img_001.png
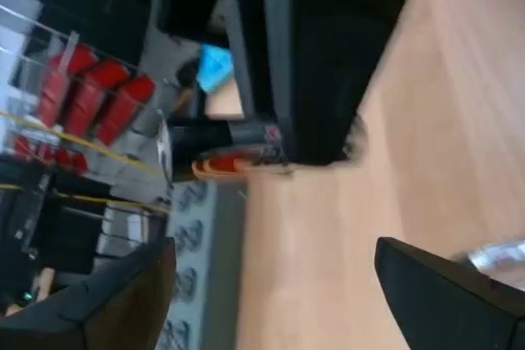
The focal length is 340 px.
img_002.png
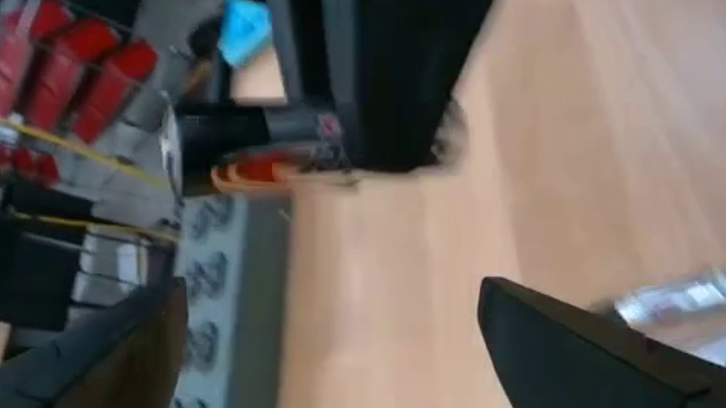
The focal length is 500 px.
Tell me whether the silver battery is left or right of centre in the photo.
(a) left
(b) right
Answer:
(b)
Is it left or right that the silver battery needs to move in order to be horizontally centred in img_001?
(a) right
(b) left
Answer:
(b)
